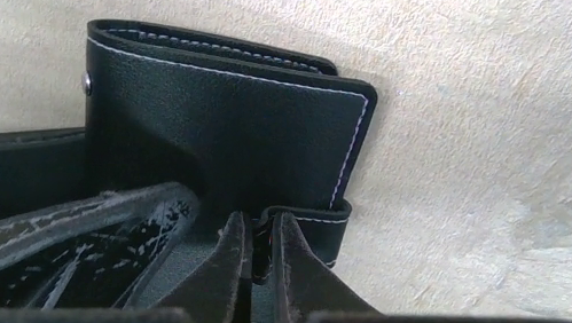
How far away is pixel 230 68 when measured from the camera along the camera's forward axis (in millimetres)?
133

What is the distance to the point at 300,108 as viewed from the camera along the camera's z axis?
13.8 centimetres

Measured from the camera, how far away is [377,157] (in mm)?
153

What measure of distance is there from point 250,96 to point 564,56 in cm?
8.2

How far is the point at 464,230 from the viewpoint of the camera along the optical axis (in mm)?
158

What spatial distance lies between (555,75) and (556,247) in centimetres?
5.6

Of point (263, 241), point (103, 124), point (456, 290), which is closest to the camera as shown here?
point (263, 241)

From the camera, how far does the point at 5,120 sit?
0.173m

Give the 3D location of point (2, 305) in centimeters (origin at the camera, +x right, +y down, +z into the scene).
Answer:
(-6.0, 3.1, 10.2)

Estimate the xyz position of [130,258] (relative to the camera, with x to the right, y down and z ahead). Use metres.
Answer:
(-0.041, 0.026, 0.130)

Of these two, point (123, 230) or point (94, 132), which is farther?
point (94, 132)

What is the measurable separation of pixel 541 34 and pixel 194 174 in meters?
0.101

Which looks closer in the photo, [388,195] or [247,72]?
[247,72]

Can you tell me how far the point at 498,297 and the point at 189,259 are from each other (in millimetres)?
103

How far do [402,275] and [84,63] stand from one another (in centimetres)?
12.6

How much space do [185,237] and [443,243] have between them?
0.083 metres

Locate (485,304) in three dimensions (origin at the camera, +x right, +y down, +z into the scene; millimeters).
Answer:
(68, 49, 170)

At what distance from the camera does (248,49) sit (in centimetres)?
14.3

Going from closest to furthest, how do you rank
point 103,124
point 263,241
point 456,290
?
point 263,241
point 103,124
point 456,290

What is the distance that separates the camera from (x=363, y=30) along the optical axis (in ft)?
0.449

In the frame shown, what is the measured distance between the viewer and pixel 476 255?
0.530 feet

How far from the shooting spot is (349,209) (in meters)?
0.158

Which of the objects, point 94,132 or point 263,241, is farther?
point 94,132
